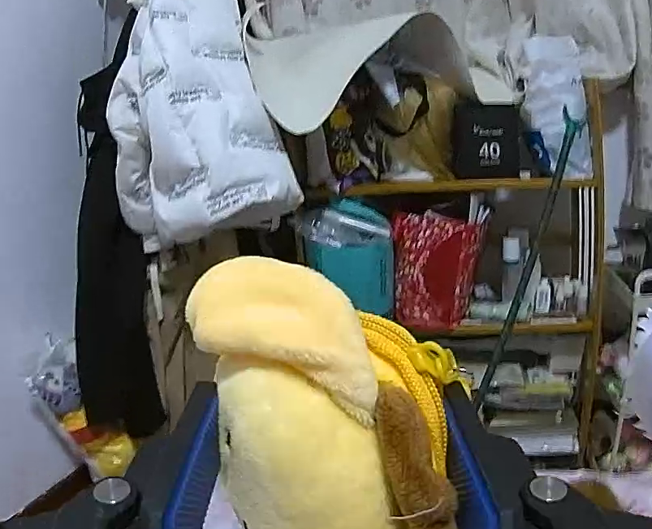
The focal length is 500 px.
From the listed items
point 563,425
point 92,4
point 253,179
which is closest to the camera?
point 253,179

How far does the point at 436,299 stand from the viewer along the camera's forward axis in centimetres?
108.4

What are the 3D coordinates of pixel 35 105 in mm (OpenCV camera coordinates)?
(-717, -393, 1042)

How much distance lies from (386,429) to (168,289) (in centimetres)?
100.0

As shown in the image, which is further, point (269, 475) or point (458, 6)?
point (458, 6)

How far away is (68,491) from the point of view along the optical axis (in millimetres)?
1081

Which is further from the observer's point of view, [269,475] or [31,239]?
[31,239]

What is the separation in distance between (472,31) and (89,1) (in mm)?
1085

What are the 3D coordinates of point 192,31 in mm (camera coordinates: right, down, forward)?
(-257, -447, 864)

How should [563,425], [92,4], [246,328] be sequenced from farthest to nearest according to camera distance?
[92,4] > [563,425] > [246,328]

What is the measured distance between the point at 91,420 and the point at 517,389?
3.194ft

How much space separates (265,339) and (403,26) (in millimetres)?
1032

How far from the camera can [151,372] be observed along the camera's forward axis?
104.6 centimetres

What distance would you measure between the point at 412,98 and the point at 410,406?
102.2 cm

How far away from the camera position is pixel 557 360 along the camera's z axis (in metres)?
1.112

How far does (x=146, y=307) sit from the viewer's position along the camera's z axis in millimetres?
1019

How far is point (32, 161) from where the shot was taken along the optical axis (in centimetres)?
104.6

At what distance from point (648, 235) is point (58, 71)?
4.712ft

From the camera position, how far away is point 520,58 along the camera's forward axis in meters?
1.087

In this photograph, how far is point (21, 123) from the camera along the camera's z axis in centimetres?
100.9

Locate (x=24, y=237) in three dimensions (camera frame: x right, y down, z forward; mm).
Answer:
(-707, -64, 1025)

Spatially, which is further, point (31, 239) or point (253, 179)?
point (31, 239)

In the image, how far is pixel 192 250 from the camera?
107.3 cm
